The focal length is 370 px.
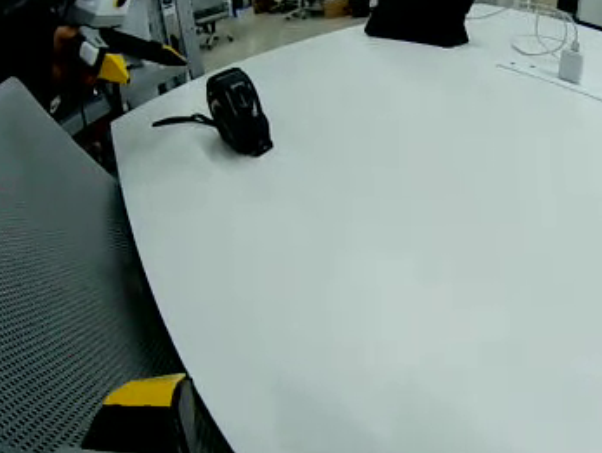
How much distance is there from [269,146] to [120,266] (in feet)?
0.68

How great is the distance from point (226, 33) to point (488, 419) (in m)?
4.78

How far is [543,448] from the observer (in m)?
0.14

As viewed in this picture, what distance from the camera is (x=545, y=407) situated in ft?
0.50

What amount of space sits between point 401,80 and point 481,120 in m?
0.17

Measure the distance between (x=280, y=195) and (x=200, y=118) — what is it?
0.26m

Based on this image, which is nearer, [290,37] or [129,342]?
[129,342]

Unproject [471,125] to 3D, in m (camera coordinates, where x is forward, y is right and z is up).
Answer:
(0.381, 0.192, 0.117)

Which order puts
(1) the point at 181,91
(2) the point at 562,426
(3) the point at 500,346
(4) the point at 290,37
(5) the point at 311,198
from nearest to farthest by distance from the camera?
(2) the point at 562,426
(3) the point at 500,346
(5) the point at 311,198
(1) the point at 181,91
(4) the point at 290,37

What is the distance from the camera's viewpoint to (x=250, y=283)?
27.2cm

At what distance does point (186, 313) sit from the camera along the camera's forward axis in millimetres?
264

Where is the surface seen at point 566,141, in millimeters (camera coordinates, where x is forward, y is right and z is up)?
(325, 291, 96)

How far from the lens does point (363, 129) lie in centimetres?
41.3

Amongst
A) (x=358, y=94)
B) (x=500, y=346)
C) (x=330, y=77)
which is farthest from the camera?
(x=330, y=77)

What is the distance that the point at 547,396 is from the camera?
15.6 centimetres

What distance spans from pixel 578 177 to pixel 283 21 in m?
4.55

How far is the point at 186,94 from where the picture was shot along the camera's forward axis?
64.5 centimetres

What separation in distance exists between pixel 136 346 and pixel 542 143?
437 millimetres

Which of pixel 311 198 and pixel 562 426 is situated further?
pixel 311 198

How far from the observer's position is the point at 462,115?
1.321 feet

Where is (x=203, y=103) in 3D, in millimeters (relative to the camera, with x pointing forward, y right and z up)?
(583, -171, 199)

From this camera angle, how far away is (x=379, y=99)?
18.47 inches

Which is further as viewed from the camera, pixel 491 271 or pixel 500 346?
pixel 491 271
